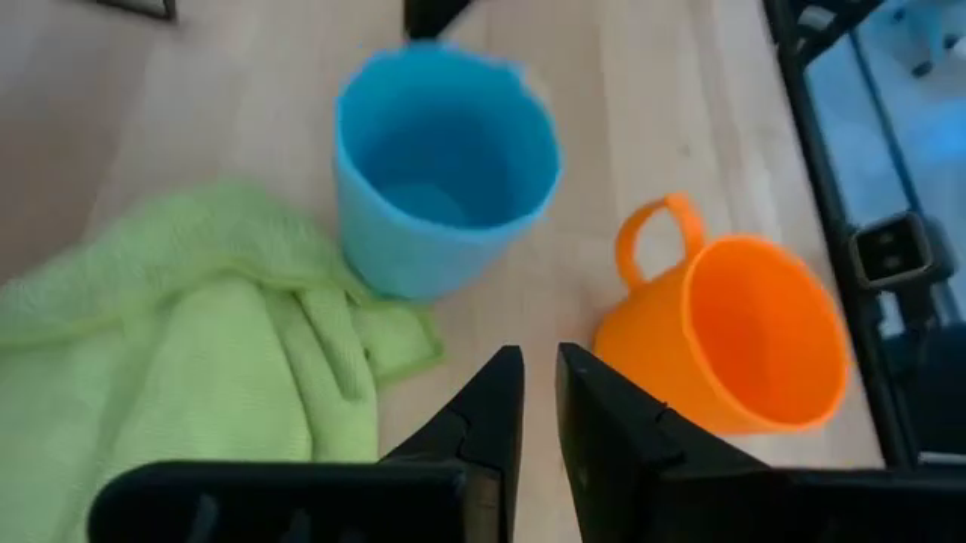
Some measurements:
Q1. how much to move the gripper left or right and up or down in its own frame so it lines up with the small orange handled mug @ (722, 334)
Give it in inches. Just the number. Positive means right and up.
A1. +4.6, -2.5

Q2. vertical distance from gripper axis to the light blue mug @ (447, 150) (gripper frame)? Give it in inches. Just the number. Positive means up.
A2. +1.2

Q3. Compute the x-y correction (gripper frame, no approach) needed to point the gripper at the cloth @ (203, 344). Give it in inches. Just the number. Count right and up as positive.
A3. -4.8, -1.4

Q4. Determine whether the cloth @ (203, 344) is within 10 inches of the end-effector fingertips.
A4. yes

